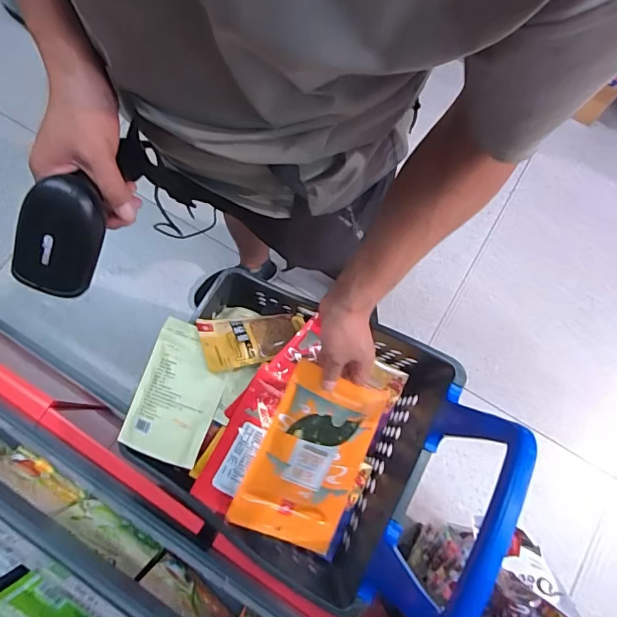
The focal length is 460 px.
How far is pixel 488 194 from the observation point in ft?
1.45

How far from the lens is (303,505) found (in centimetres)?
61.2

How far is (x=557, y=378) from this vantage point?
1.30 metres

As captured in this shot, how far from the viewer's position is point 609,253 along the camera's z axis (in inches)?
55.76

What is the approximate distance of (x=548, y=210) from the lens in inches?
56.91

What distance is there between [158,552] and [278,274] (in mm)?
802

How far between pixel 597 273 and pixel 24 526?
1534mm

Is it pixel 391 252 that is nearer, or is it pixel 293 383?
pixel 391 252

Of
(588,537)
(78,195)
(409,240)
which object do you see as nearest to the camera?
(78,195)

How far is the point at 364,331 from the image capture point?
1.754ft

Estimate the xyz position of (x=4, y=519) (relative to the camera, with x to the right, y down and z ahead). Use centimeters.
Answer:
(-35.2, 24.3, 55.1)

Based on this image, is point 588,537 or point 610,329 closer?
point 588,537

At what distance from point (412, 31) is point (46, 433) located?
92.3cm

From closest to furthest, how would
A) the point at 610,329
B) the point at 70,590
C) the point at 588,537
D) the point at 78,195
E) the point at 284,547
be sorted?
the point at 78,195, the point at 70,590, the point at 284,547, the point at 588,537, the point at 610,329

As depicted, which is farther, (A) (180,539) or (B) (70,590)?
(A) (180,539)

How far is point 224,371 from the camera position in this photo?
786mm

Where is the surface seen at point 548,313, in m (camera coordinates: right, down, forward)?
(0.716, 0.014, 1.365)

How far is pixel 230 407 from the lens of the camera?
75.8 cm

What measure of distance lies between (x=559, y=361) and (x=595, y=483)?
323 millimetres

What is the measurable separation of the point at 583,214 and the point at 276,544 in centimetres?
134.6

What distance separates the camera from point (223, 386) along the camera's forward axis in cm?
78.9

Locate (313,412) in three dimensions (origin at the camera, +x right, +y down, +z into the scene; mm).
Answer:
(6, 132, 594)

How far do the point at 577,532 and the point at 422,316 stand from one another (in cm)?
65.7
